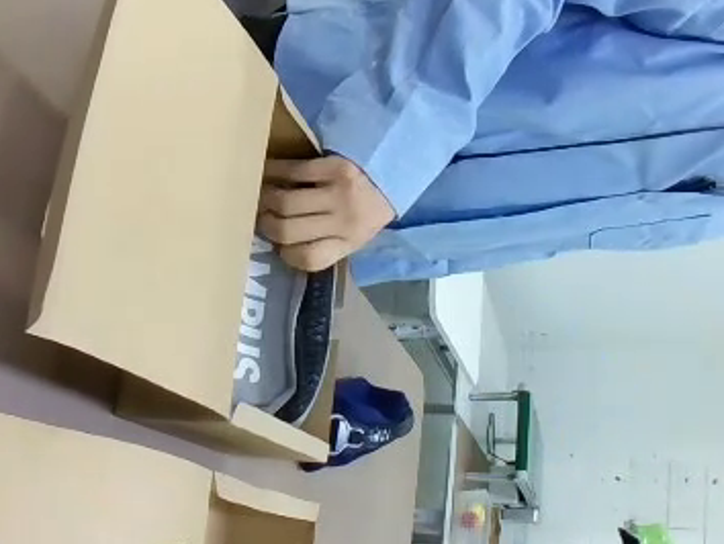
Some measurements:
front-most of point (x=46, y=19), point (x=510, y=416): point (x=46, y=19)
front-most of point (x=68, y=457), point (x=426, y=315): point (x=68, y=457)
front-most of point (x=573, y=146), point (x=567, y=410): point (x=573, y=146)
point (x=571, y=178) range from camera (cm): 75.2
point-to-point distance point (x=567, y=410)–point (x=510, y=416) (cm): 183.3
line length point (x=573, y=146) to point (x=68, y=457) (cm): 59.4
